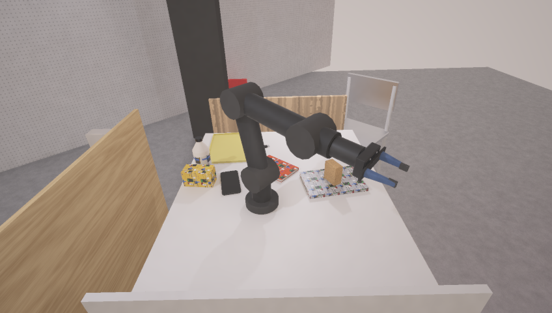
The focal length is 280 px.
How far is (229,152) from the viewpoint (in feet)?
4.56

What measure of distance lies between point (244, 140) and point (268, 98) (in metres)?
0.87

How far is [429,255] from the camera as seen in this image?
1.74 meters

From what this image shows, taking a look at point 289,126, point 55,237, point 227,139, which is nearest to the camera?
point 289,126

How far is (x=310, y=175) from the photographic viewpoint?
1182 mm

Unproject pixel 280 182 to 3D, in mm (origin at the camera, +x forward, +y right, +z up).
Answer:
(1166, 20, -111)

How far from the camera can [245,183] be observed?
0.98m

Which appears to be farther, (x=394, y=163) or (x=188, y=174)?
(x=188, y=174)

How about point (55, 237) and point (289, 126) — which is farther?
point (55, 237)

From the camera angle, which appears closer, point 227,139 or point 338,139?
point 338,139

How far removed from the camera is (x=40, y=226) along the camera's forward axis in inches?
34.57

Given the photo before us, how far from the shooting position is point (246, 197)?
1.04 metres

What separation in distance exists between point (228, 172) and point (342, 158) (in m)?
0.67

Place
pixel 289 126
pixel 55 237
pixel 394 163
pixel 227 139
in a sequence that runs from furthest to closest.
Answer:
pixel 227 139, pixel 55 237, pixel 289 126, pixel 394 163

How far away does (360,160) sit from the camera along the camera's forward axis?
2.035ft

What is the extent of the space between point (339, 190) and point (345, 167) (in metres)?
0.17

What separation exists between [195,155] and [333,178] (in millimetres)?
572

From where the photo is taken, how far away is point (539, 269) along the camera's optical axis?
1.64 m

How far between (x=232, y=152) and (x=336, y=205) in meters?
0.60

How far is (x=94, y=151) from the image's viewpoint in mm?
1149

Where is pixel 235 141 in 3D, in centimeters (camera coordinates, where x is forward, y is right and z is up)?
(148.9, -21.4, 8.2)

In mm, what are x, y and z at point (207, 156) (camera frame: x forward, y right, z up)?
(1171, -289, -1)

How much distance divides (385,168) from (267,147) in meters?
1.57
